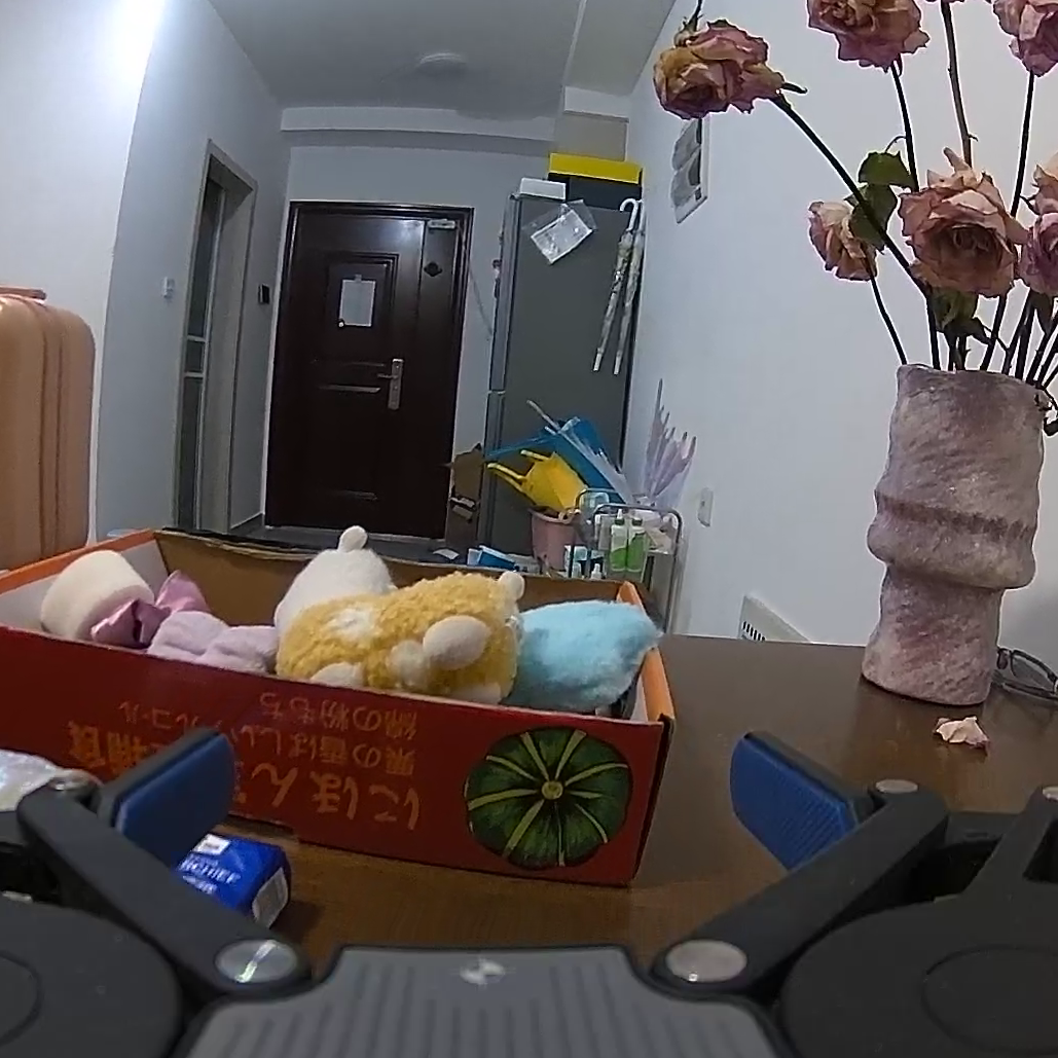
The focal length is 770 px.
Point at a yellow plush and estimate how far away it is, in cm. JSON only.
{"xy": [445, 633], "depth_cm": 28.4}
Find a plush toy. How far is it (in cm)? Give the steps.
Location: (349, 569)
Endpoints: (286, 593), (379, 556)
Apparent span = sqrt((379 - 286)**2 + (593 - 556)**2) = 100 px
True span ~ 4.8 cm
Distance from the camera = focal length * true span / apparent span = 770 * 4.8 / 100 = 37.0 cm
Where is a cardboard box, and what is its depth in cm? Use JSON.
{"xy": [377, 773], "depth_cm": 26.8}
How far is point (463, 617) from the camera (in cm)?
28.7
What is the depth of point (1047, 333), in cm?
40.4
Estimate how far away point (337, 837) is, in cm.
27.7
